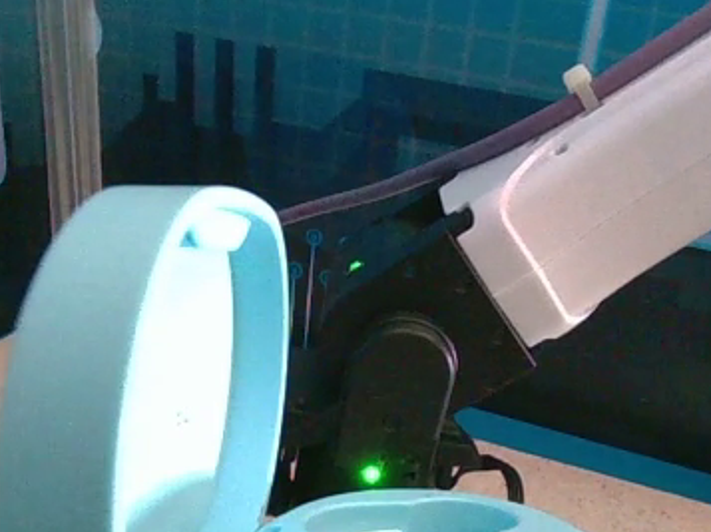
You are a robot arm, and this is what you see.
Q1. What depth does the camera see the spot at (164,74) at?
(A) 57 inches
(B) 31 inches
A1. (B) 31 inches

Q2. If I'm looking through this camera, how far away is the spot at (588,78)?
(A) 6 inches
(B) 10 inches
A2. (B) 10 inches

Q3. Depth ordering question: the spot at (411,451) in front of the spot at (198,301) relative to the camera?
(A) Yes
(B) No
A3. (B) No

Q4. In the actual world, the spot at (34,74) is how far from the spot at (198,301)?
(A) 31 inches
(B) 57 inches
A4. (A) 31 inches

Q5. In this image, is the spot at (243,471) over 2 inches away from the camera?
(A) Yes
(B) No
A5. (A) Yes

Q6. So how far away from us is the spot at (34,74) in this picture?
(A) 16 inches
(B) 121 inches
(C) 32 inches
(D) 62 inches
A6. (C) 32 inches

